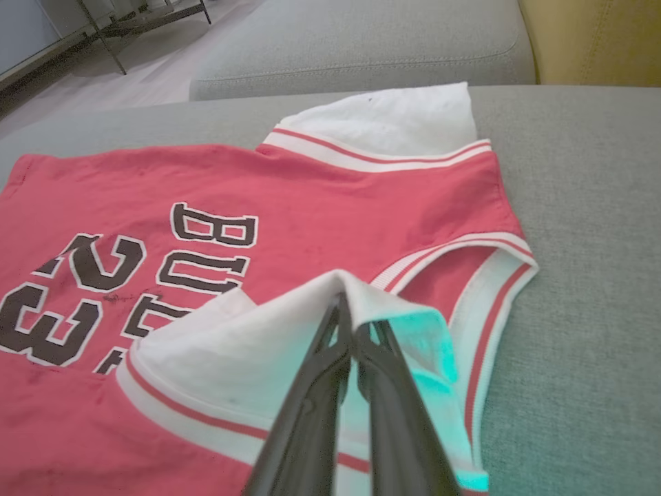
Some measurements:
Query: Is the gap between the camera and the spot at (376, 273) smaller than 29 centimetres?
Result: Yes
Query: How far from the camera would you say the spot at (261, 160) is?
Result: 24.5 centimetres
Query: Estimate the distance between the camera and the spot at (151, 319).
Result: 18.4 centimetres
